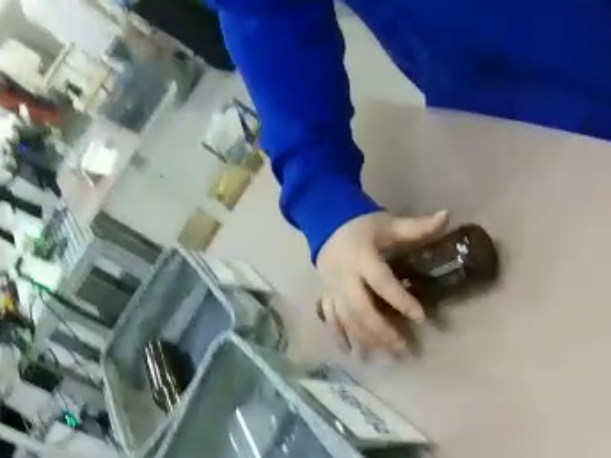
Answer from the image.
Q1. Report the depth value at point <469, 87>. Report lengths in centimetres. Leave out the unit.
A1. 68.3

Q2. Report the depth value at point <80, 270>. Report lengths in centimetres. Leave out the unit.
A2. 221.7

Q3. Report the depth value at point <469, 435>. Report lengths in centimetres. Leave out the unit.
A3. 47.2

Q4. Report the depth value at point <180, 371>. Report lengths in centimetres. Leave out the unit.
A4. 84.8

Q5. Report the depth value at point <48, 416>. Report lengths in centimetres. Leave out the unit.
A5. 239.7

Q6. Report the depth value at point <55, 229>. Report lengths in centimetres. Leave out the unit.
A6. 247.8

